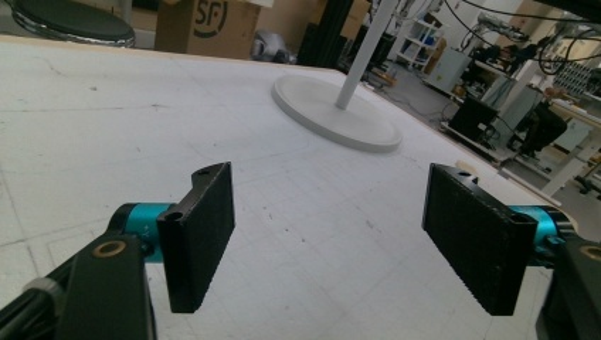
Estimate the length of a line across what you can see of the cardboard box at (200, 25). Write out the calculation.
True span ≈ 55.7 cm
Endpoints: (158, 21), (254, 31)
Span in pixels = √((254 - 158)² + (31 - 21)²) = 97 px
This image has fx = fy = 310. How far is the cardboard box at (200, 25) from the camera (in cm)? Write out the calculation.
Depth = focal length × true span / span in pixels = 310 × 55.7 / 97 = 178.0 cm
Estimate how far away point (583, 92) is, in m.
2.598
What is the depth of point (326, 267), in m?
0.212
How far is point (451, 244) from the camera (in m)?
0.089
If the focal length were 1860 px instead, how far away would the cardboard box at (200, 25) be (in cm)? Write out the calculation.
Depth = focal length × true span / span in pixels = 1860 × 55.7 / 97 = 1068.1 cm
